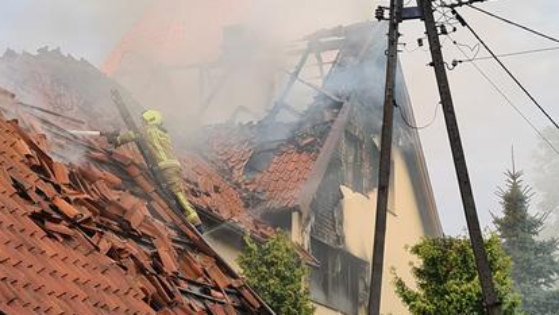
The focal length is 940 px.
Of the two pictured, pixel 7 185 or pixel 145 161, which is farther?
pixel 145 161

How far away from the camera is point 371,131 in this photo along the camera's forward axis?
19570 millimetres

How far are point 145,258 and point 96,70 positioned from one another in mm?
6877

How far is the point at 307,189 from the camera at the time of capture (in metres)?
15.8

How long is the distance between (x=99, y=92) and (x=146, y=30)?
140 inches

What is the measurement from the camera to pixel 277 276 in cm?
1296

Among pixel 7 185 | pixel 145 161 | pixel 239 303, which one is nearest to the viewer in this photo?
pixel 7 185

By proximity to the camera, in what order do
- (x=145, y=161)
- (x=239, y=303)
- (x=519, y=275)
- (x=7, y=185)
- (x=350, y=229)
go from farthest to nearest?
(x=519, y=275), (x=350, y=229), (x=145, y=161), (x=239, y=303), (x=7, y=185)

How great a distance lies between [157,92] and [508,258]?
899 centimetres

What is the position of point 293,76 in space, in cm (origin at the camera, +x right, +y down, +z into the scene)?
(28, -162, 1876)

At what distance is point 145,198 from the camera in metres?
11.3

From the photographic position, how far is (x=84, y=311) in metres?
7.33

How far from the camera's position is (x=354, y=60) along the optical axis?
63.2 ft

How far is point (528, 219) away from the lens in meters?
21.6

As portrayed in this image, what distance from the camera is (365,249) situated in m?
18.5

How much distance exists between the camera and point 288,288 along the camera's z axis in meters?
12.9

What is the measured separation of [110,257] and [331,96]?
33.7 ft

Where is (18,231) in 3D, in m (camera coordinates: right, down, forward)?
(-2.11, 0.60, 7.64)

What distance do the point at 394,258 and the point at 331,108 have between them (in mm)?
3830

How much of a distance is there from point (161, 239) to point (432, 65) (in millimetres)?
3687

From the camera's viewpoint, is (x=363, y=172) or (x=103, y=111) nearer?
(x=103, y=111)

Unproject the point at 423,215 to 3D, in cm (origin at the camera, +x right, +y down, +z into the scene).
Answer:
(343, 138, 2251)

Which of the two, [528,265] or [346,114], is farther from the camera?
[528,265]
